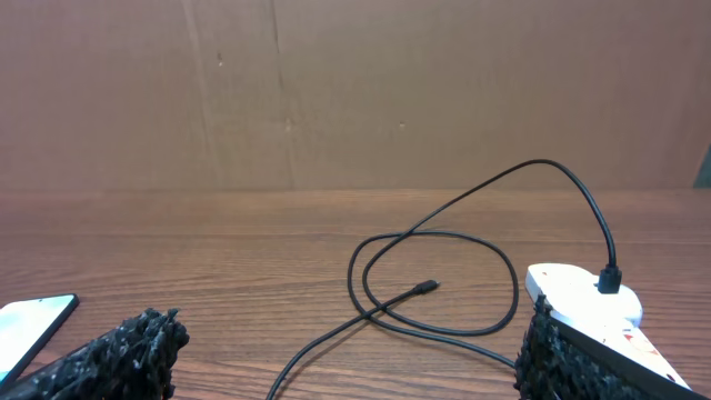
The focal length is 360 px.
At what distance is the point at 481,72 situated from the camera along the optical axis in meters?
0.55

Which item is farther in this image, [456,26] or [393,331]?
[456,26]

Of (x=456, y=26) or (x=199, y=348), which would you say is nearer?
(x=199, y=348)

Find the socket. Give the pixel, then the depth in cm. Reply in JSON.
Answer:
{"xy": [583, 300], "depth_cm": 28.6}

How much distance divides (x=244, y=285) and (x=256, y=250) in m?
0.07

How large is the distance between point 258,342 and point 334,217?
247 mm

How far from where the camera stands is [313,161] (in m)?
0.63

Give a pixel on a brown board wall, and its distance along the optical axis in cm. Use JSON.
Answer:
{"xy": [333, 89], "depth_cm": 57.9}

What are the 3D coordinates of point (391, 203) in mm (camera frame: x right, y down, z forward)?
(63, 9, 576)

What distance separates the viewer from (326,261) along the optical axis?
445 millimetres

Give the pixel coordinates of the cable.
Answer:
(444, 233)

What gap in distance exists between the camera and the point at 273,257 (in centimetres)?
46.0

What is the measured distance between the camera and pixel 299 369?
304 millimetres

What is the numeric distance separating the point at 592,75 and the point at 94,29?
2.565 ft

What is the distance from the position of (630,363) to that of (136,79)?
28.43 inches

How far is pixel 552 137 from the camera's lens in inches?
22.51

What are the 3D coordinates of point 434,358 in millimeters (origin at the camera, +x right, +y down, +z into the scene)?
(70, 136, 306)

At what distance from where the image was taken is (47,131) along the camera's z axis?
665 mm

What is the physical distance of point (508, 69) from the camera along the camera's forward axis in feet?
1.77

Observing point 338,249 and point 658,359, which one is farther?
point 338,249
